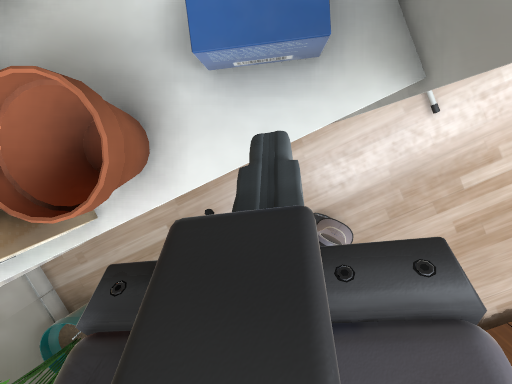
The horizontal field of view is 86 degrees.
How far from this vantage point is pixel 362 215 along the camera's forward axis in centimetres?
138.1

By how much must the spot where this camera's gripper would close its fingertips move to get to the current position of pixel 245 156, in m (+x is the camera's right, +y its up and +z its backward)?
(-0.020, 0.012, -0.103)

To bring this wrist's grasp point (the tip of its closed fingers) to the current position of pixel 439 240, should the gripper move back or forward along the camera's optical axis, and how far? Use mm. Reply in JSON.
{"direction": "back", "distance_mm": 89}

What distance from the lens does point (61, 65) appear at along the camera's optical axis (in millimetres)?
256

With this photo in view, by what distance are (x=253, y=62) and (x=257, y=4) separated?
49mm

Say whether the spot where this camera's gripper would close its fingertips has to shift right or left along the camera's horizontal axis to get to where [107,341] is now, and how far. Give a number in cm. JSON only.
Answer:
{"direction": "left", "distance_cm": 4.5}

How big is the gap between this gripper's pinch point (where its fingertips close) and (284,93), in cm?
11.4

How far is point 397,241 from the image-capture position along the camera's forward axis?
0.230 ft

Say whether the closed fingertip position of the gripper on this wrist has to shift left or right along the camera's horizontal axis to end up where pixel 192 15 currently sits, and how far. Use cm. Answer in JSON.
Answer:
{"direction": "left", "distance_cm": 5.5}

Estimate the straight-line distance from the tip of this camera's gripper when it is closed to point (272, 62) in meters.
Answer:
0.126

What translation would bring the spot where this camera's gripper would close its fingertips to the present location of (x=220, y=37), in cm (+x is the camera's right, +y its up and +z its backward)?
(-3.5, 8.8, -4.0)

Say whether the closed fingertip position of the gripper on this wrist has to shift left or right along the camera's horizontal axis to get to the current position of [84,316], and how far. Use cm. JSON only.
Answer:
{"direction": "left", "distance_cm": 5.5}

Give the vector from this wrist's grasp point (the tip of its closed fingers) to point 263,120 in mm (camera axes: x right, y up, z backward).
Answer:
(-3, 44, -96)

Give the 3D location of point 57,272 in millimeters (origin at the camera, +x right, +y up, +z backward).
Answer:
(-1120, -454, -1552)

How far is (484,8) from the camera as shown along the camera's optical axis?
159mm

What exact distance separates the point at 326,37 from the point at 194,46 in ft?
0.310

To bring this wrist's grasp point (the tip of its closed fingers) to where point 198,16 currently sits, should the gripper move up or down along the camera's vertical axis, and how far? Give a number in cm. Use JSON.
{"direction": "up", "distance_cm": 10.2}

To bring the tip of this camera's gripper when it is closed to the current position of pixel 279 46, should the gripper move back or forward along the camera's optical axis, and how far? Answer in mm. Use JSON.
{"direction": "forward", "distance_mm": 47}

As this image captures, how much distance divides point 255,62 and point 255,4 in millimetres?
50

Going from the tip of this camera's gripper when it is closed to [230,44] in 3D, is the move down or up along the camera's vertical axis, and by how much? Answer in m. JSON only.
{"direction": "up", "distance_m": 0.083}
